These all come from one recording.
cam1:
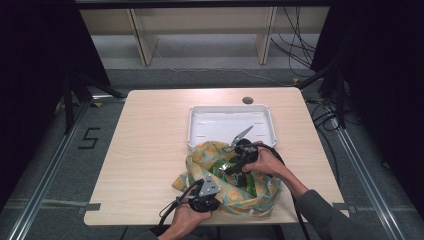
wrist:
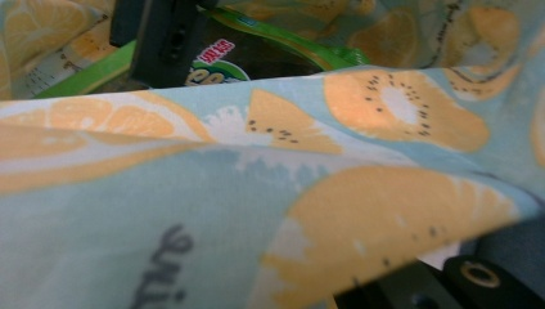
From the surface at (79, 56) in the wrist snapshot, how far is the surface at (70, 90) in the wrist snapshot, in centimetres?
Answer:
approximately 4.3 centimetres
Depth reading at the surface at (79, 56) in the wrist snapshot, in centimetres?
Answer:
approximately 15.6 centimetres
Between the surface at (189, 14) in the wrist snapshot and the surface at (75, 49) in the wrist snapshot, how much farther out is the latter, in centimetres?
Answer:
approximately 5.6 centimetres
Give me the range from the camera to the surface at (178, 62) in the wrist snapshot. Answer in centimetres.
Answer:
approximately 11.2 centimetres
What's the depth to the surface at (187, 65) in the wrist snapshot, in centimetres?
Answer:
approximately 11.5 centimetres
